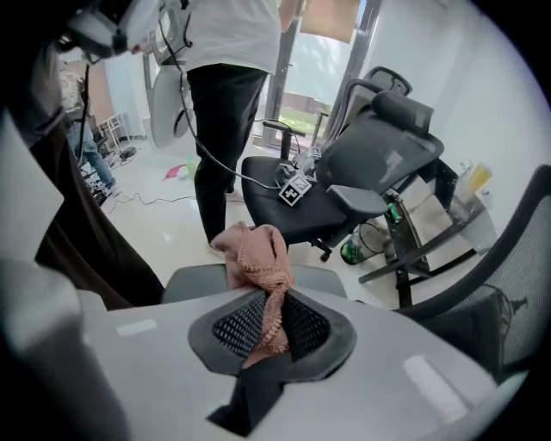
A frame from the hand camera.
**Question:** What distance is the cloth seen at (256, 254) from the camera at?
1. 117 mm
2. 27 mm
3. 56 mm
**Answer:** 1

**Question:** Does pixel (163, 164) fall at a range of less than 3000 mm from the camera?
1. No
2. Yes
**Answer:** 2

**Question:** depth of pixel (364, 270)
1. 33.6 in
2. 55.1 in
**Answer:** 1

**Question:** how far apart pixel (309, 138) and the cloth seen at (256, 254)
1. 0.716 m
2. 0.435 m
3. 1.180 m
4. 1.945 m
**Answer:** 4

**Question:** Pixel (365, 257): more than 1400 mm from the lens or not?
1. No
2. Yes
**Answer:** 1

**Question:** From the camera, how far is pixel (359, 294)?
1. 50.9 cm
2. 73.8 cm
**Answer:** 2

